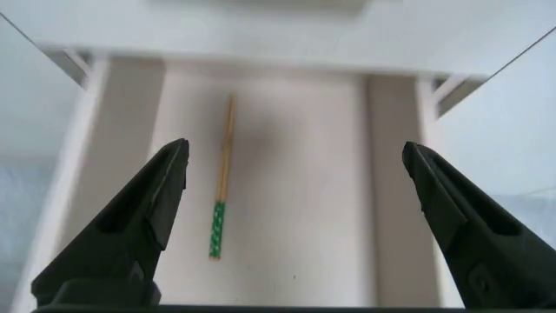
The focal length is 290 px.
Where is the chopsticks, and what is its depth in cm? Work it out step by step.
Location: (221, 193)
Edges: (214, 258), (232, 95)
Span in the image = sqrt((232 - 214)**2 + (258 - 95)**2) = 164 px
Physical span ~ 23.4 cm
Distance from the camera = focal length * physical span / span in the image = 290 * 23.4 / 164 = 41.4 cm
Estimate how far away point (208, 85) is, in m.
0.437
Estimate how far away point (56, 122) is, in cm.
39.6
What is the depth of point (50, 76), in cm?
28.7
